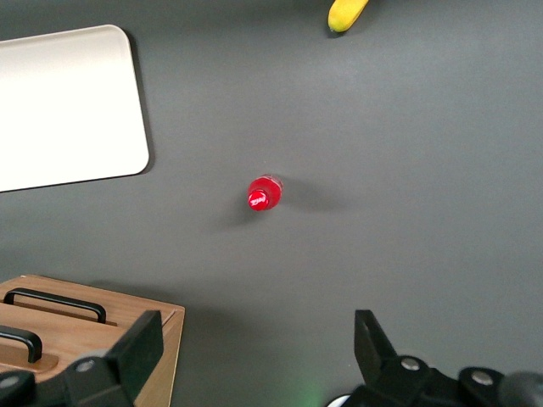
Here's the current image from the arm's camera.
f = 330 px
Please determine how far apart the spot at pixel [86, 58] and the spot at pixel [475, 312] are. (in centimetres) about 86.7 centimetres
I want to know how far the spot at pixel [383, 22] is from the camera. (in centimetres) about 56.0 centimetres
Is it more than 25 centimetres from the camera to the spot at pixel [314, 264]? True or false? true
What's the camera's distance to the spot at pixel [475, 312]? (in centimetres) about 62.7 centimetres
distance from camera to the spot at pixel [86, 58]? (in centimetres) about 58.2 centimetres
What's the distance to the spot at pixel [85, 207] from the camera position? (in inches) about 24.5 inches
